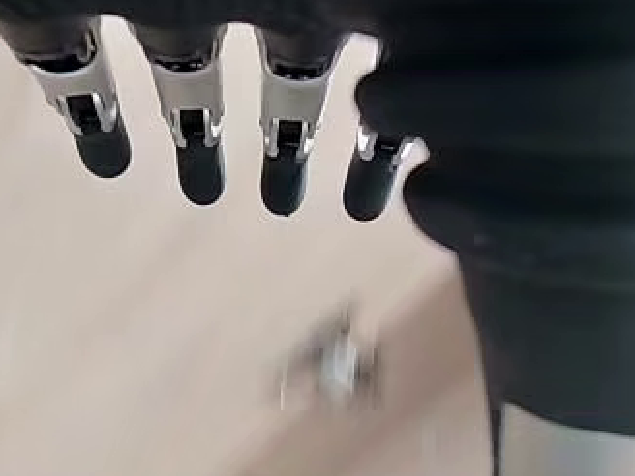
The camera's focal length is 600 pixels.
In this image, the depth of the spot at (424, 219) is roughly 2.8 inches.
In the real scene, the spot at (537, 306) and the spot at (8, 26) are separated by 3.2 inches, point to point.
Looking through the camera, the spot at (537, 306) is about 2.6 inches away.
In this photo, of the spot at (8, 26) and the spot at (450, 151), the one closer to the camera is the spot at (450, 151).
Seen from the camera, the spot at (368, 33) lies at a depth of 2.7 inches.
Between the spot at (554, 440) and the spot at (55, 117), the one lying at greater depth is the spot at (55, 117).
